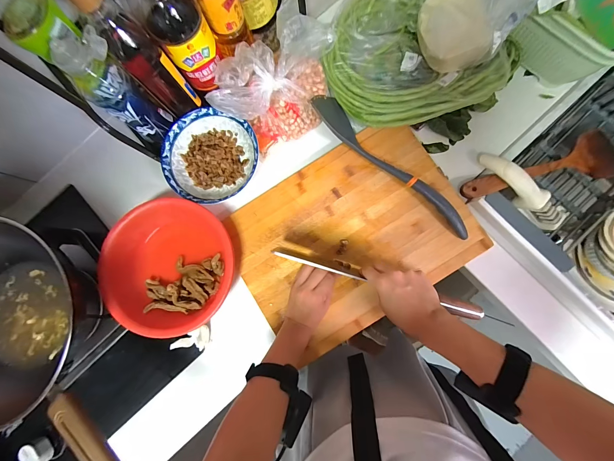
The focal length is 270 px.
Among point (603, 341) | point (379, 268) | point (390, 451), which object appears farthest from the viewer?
point (603, 341)

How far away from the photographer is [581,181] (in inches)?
22.49

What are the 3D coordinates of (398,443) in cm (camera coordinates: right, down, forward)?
(10.8, 25.1, 32.1)

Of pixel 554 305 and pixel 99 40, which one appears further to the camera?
pixel 554 305

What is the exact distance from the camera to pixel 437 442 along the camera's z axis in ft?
1.05

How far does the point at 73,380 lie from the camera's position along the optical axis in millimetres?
518

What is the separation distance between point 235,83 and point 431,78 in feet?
1.13

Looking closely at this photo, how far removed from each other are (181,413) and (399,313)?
1.648 ft

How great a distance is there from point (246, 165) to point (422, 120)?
1.099 ft

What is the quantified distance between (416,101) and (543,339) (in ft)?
1.55

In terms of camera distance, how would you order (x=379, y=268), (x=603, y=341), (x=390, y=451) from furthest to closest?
(x=603, y=341), (x=379, y=268), (x=390, y=451)

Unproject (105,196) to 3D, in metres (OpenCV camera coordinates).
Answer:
(-0.431, -0.073, 0.581)

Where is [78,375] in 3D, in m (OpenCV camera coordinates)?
(-0.438, 0.277, 0.522)

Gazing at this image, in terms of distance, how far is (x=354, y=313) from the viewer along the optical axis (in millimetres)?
486

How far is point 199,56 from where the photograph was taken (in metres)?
0.43

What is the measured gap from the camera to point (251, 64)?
16.97 inches

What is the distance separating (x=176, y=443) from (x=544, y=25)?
978mm

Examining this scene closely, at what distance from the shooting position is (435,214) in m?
0.49

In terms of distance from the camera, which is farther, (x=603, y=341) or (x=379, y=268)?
(x=603, y=341)

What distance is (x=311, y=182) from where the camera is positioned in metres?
0.52

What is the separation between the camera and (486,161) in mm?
496

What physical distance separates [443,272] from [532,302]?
6.38 inches
